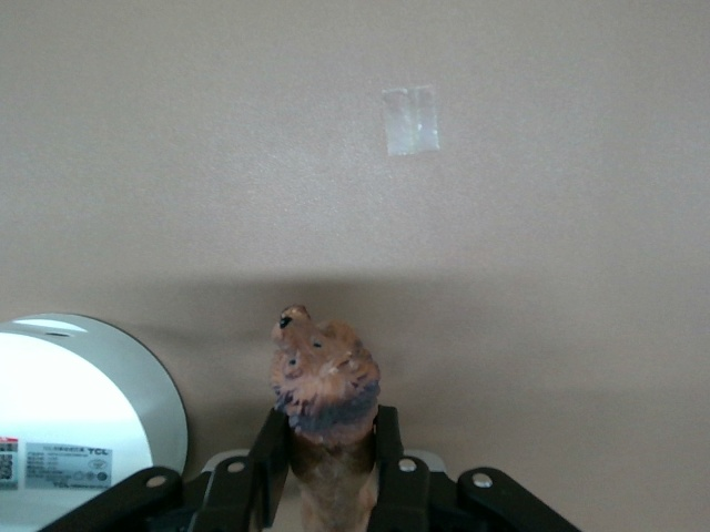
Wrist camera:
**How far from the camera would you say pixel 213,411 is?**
Roughly 206 mm.

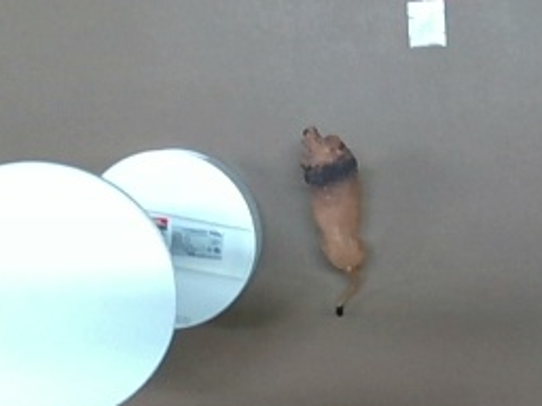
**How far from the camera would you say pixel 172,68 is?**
Roughly 566 mm.

